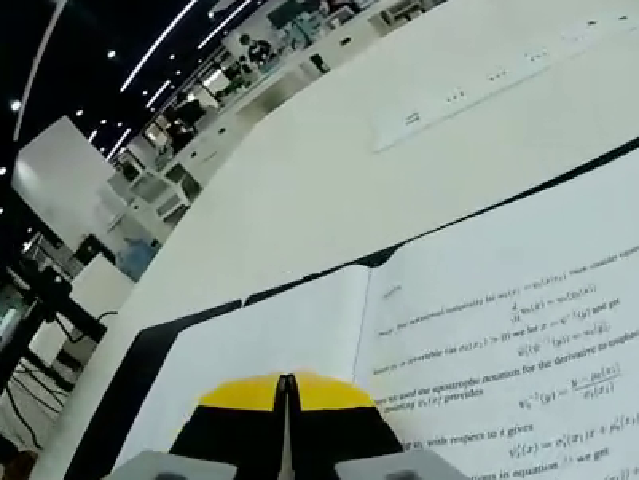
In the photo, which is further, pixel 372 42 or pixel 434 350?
pixel 372 42

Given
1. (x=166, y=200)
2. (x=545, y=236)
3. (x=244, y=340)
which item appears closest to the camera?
(x=545, y=236)

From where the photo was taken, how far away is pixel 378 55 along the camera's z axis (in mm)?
630

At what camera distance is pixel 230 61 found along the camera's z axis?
492.8 centimetres

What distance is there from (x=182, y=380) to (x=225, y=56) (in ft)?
19.251

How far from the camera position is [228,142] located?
2.397m

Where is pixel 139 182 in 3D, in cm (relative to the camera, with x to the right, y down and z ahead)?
(-173.2, -55.4, 289.6)

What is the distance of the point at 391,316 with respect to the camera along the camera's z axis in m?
0.143

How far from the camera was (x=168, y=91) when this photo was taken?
16.114ft

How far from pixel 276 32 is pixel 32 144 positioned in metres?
4.148

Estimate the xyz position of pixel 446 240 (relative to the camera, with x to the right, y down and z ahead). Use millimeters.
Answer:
(60, 0, 152)

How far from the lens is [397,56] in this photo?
1.686 feet

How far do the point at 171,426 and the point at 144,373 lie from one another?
4.14 inches

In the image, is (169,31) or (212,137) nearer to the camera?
(212,137)

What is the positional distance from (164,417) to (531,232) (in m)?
0.248

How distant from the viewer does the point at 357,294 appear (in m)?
0.169

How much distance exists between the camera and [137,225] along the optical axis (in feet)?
11.506
